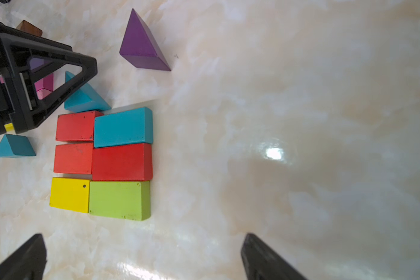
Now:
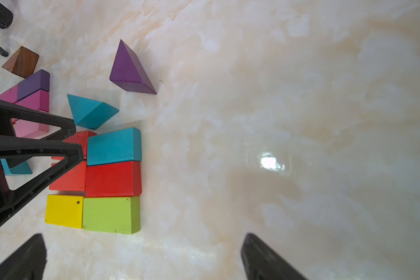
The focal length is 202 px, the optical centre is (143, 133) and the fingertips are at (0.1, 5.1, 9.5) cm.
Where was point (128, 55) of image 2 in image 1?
[140, 26]
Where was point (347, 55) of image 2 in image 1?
[405, 22]
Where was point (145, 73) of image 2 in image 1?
[159, 48]
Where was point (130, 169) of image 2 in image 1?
[140, 152]
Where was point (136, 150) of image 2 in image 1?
[148, 132]
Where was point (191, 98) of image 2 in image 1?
[211, 75]
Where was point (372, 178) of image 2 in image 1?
out of view
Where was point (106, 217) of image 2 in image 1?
[114, 202]
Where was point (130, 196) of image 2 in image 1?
[141, 181]
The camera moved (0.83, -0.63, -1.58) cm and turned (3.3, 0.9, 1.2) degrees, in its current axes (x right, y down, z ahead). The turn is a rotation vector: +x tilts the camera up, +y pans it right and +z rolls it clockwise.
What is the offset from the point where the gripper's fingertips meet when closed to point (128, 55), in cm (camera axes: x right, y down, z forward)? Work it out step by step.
Same point in image 1: (140, 26)
Lens distortion: small
Corrected for the turn = (140, 26) rotated by (-3.3, -0.9, -1.2) degrees = (135, 41)
Parallax in y = 41 − 55 = -14 px
Pixels from centre = 41 − 133 = -92 px
Depth = (focal length × move down − pixels from centre × move ahead) / parallax = (202 × (-0.63) − (-92) × (-1.58)) / (-14) = (-127.26 − 145.36) / (-14) = -272.62 / (-14) = 19.5 cm
Right of the camera ≈ -1.4 cm
Down from the camera ≈ -7.0 cm
Offset = (right, down, depth) − fingertips = (-1.4, -7.0, 19.5) − (0.1, 5.1, 9.5) = (-1.5, -12.1, 10.0) cm
Between the fingers? no
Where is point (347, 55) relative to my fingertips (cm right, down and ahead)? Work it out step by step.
Same point in image 1: (405, 22)
Lens distortion: small
Corrected for the turn = (405, 22) rotated by (-3.3, -0.9, -1.2) degrees = (387, 34)
Parallax in x = 387 − 347 = 40 px
Pixels from centre = 387 − 143 = 244 px
Depth = (focal length × move right − pixels from centre × move ahead) / parallax = (202 × 0.83 − 244 × (-1.58)) / 40 = (167.66 − (-385.52)) / 40 = 553.18 / 40 = 13.8 cm
Right of the camera ≈ 14.1 cm
Down from the camera ≈ -4.9 cm
Offset = (right, down, depth) − fingertips = (14.1, -4.9, 13.8) − (0.1, 5.1, 9.5) = (14.0, -10.0, 4.3) cm
Between the fingers? no
